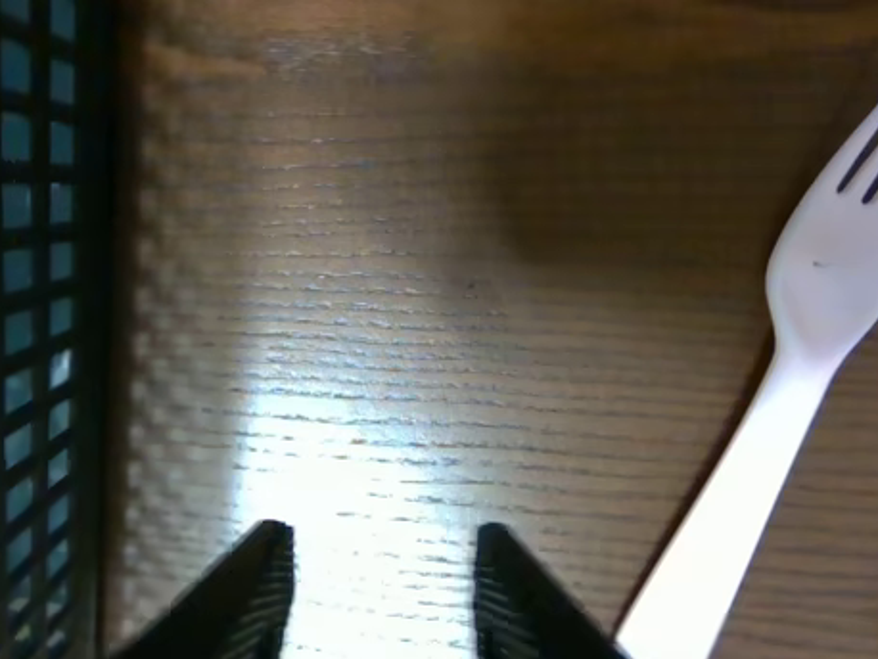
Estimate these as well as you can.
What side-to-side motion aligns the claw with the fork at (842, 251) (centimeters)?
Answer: 10.1 centimeters to the right to line up with the fork at (842, 251).
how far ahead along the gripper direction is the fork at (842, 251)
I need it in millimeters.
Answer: Approximately 59 millimeters.
